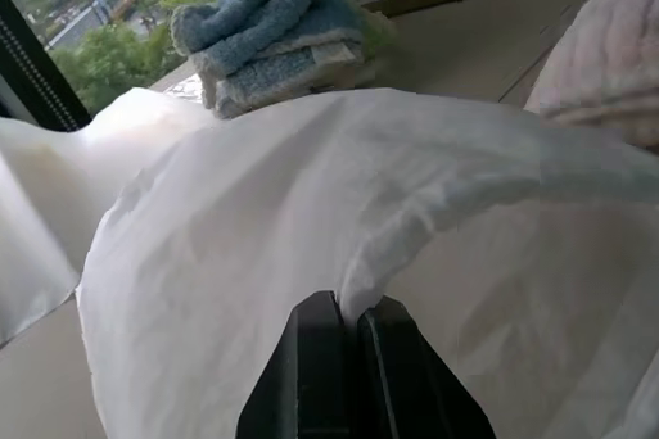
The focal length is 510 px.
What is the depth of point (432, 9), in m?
0.44
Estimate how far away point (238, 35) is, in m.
0.34
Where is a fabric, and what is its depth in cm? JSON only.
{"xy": [622, 73], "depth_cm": 19.6}
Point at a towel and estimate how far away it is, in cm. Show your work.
Location: (283, 37)
Opposite edges: (185, 56), (358, 10)
Span in the image = sqrt((358 - 185)^2 + (56 - 10)^2) = 179 px
Actual span: about 12.6 cm
Depth = focal length * actual span / span in the image = 510 * 12.6 / 179 = 35.9 cm
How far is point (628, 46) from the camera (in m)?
0.20
